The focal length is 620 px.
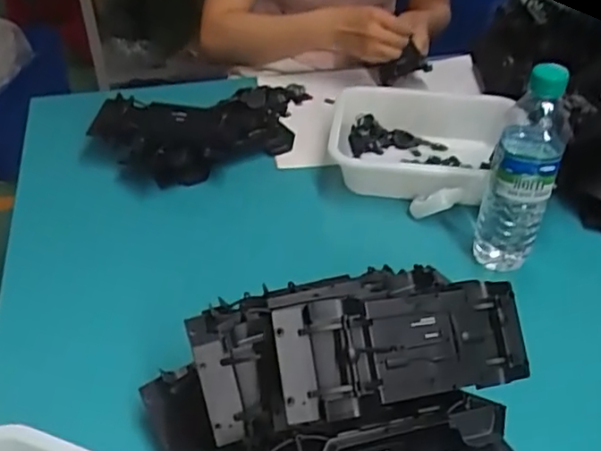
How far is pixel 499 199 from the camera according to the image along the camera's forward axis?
63.8cm

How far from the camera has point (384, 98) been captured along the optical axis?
863 mm

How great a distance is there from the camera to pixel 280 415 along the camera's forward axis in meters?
0.425

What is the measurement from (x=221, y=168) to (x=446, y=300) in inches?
15.63

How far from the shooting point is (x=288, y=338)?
0.408 metres

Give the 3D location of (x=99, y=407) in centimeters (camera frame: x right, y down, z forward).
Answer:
(-31.0, 28.1, 95.8)

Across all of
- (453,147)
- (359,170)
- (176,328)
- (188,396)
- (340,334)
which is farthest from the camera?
(176,328)

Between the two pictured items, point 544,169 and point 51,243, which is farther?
point 51,243

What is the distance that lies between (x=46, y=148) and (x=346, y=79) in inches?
19.59

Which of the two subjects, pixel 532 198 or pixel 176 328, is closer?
pixel 532 198

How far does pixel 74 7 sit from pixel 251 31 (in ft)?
2.898

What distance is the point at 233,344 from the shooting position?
43.9 centimetres

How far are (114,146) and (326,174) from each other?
26.6 cm

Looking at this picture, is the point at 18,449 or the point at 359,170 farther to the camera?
the point at 359,170

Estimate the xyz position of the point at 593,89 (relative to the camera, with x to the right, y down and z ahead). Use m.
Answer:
(0.389, -0.181, 0.823)

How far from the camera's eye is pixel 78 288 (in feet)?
2.925

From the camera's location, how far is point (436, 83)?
1008 mm

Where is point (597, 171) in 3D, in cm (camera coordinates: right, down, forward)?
(34.7, -6.3, 72.5)

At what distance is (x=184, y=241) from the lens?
83.3 centimetres

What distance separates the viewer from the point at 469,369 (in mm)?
442

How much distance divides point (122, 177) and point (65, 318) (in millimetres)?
276

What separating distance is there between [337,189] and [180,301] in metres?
0.288

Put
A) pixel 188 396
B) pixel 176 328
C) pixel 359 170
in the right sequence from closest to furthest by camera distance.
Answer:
pixel 188 396, pixel 359 170, pixel 176 328
